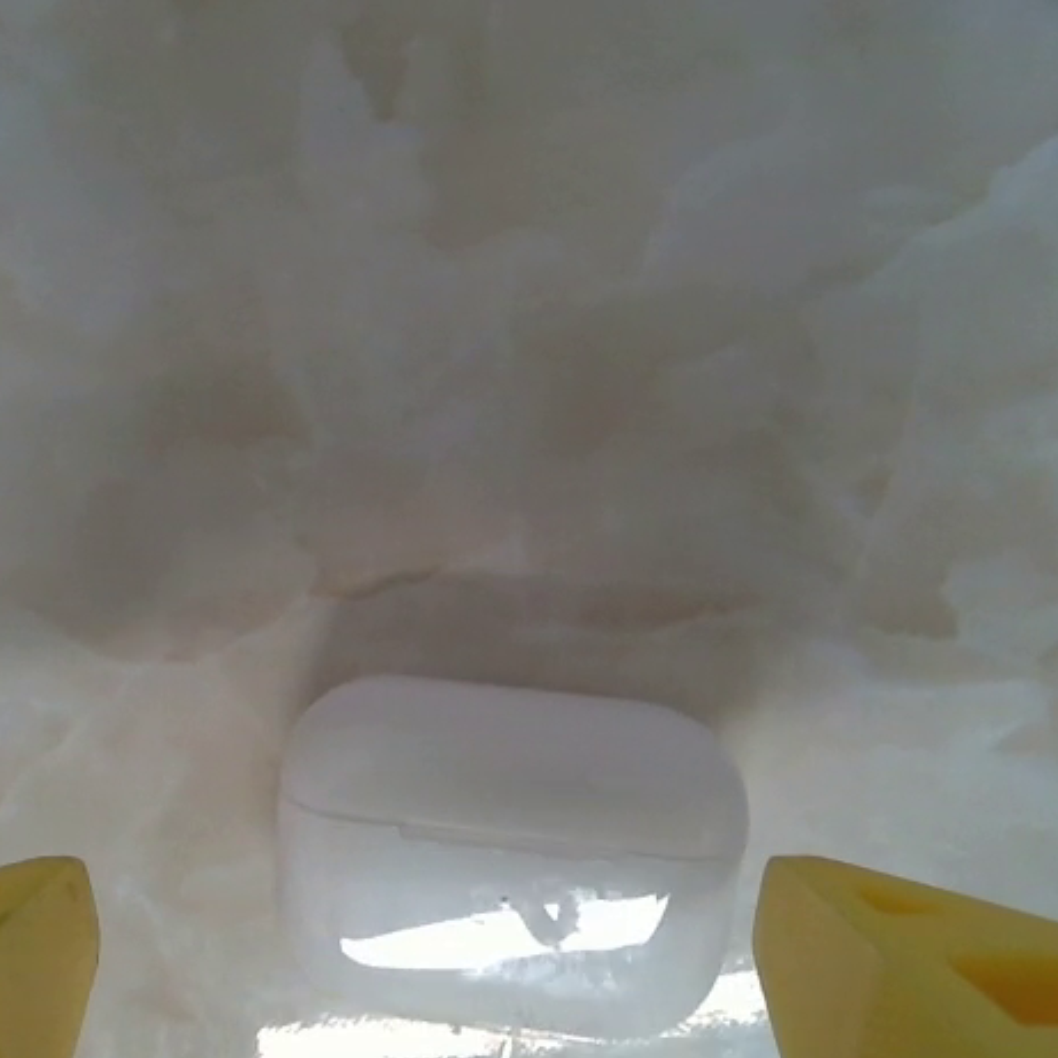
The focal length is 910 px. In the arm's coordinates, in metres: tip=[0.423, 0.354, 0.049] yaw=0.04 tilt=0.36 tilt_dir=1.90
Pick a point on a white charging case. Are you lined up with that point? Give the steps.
White charging case: pixel (515, 859)
Going straight down, the gripper lands at: (439, 839)
Offset right in the image ≈ 0.009 m
Offset up in the image ≈ -0.002 m
Image right, in the arm's axes = (cos(yaw), sin(yaw)) = (cos(0.04), sin(0.04)) = (0.999, 0.040)
Image up, in the arm's axes = (-sin(yaw), cos(yaw)) = (-0.040, 0.999)
Move = offset right · image right + offset up · image up = 0.009 · (0.999, 0.040) + (-0.002) · (-0.040, 0.999) = (0.009, -0.002) m
Goal = tip + move = (0.423, 0.354) + (0.009, -0.002) = (0.432, 0.352) m
Distance to move = √(0.009² + (-0.002)²) = 0.009 m
Lined up (within 0.02 m)? 0.009 < 0.02, so yes
